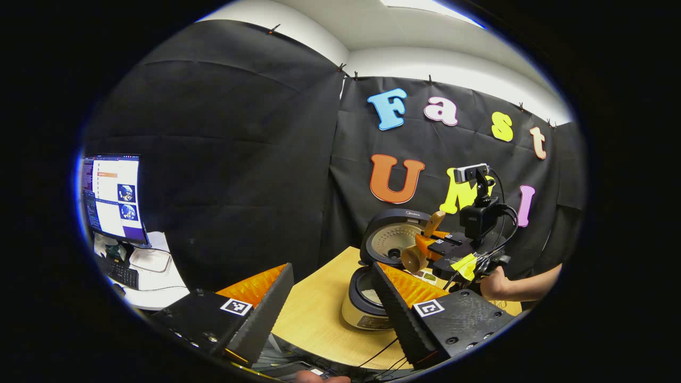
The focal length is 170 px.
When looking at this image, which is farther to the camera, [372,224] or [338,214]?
[338,214]

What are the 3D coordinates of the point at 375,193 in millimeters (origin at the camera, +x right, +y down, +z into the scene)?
(218, -4, 1003)

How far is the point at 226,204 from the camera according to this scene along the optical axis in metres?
0.580

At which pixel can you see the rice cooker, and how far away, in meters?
(367, 314), 0.300 meters

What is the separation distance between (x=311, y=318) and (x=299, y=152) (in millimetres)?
815

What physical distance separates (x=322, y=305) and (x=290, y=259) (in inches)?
21.38

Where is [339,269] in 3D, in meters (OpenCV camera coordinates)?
(0.001, 0.368, 0.663)

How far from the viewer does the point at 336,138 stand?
3.365 ft

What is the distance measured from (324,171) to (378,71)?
101.9cm

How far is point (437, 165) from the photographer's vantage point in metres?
0.871

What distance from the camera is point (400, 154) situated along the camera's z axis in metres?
0.952

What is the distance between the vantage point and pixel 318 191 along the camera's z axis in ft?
3.314

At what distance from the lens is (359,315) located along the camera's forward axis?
12.34 inches

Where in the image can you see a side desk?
[154,292]

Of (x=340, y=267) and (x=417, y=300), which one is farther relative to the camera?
(x=340, y=267)

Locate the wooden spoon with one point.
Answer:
[414, 258]

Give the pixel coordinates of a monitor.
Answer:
[113, 197]

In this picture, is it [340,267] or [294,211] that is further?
[294,211]

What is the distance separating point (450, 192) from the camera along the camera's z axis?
0.842m

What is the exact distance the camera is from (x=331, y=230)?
3.578 feet

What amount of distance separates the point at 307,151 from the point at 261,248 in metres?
0.617

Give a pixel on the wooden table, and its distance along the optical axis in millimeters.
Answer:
(319, 308), 406 millimeters
